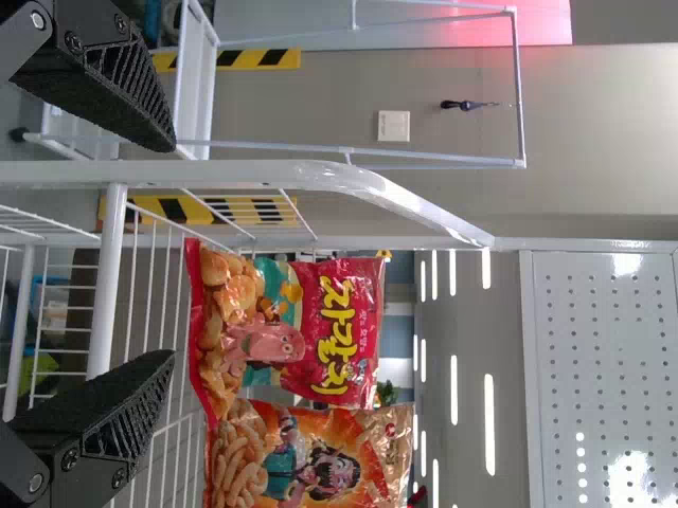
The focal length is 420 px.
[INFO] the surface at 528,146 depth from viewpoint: 152.1 centimetres
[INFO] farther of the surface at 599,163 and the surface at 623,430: The surface at 599,163
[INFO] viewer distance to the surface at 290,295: 41.4 centimetres
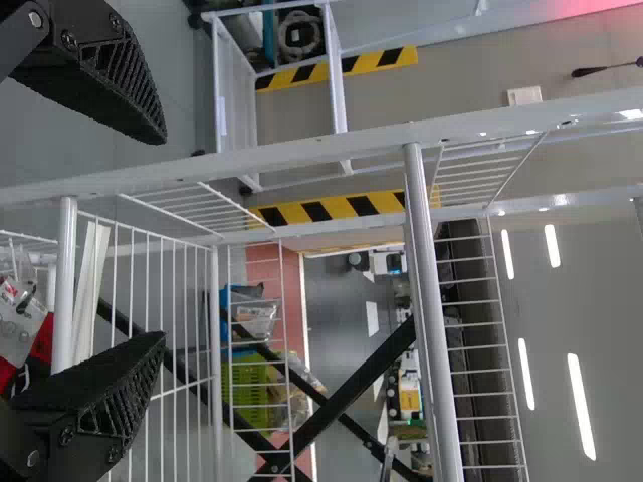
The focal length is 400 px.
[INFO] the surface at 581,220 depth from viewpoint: 46.3 centimetres
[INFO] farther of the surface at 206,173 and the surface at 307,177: The surface at 307,177
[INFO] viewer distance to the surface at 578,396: 43.9 centimetres
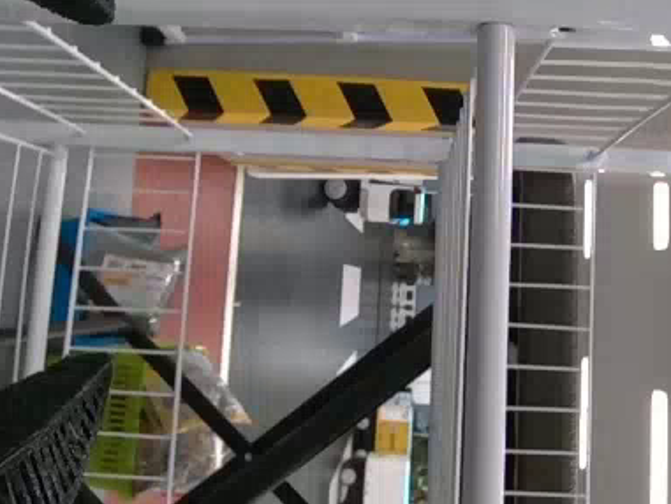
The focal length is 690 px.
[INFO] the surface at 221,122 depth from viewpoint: 153.4 centimetres
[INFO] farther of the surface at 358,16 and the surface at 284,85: The surface at 284,85
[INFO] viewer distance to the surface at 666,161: 43.4 centimetres
